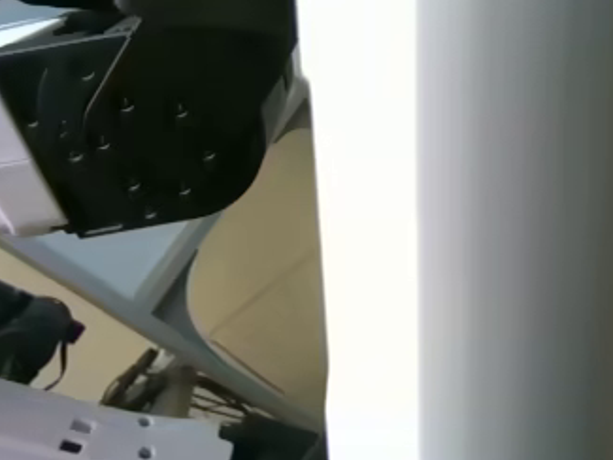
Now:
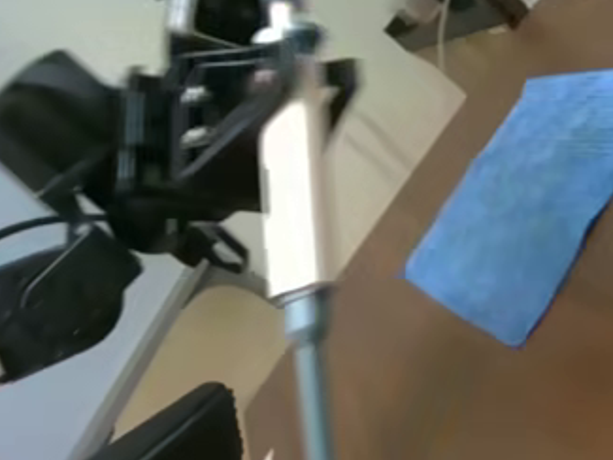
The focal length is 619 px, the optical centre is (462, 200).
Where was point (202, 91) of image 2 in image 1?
moved
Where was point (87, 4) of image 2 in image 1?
out of view
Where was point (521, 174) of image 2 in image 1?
out of view
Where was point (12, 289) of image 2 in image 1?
moved
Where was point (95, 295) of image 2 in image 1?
moved
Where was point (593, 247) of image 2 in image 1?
out of view
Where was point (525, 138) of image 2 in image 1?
out of view
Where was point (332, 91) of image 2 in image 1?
out of view
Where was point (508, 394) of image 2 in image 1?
out of view
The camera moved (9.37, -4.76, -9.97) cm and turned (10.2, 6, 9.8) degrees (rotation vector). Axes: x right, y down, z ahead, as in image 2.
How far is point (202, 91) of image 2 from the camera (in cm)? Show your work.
In image 1: it moved, so can't triangulate
Depth ≈ 29.0 cm
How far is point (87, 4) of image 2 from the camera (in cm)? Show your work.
In image 1: out of view, so can't triangulate
Depth ≈ 147.7 cm
